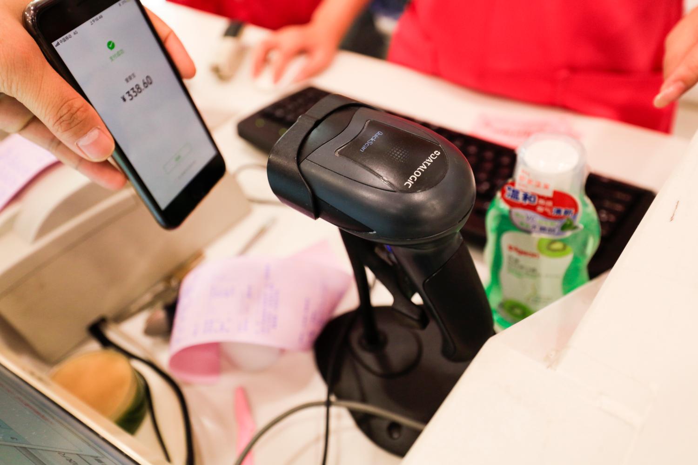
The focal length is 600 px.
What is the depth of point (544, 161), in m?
0.359
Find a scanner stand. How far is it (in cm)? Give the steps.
Position in the image: (386, 352)
Opposite edges: (357, 237), (407, 450)
Size in pixels = sqrt((407 - 357)^2 + (450 - 237)^2) = 219 px
Actual size ≈ 15.0 cm
Distance = focal length * actual size / size in pixels = 600 * 15.0 / 219 = 41.1 cm
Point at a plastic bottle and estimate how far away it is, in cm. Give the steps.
Position in the image: (540, 230)
Opposite edges: (516, 322), (563, 135)
Size in pixels = sqrt((563 - 516)^2 + (322 - 135)^2) = 193 px
Actual size ≈ 12.5 cm
Distance = focal length * actual size / size in pixels = 600 * 12.5 / 193 = 38.9 cm
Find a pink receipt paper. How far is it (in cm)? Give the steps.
Position in the image: (253, 306)
Opposite edges: (170, 341), (344, 272)
Size in pixels = sqrt((344 - 170)^2 + (341 - 272)^2) = 187 px
Actual size ≈ 13.7 cm
Distance = focal length * actual size / size in pixels = 600 * 13.7 / 187 = 44.0 cm
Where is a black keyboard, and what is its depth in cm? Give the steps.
Position in the image: (486, 171)
Opposite edges: (245, 118), (639, 221)
Size in pixels = sqrt((639 - 245)^2 + (221 - 118)^2) = 407 px
Actual size ≈ 34.1 cm
Distance = focal length * actual size / size in pixels = 600 * 34.1 / 407 = 50.3 cm
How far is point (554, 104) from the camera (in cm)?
61.9
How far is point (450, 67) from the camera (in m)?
0.669
